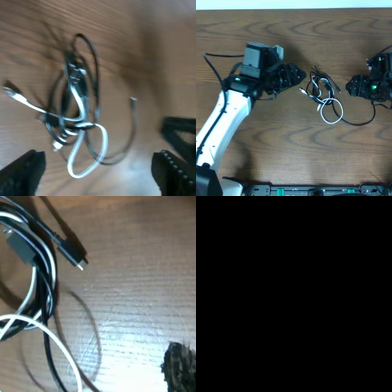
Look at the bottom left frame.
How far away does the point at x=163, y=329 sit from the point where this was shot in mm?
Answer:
About 199 mm from the camera.
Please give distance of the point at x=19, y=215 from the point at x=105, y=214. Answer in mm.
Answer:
Around 68 mm.
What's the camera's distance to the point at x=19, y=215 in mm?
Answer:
Depth: 201 mm.
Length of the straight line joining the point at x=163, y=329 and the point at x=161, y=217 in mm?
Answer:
About 80 mm.
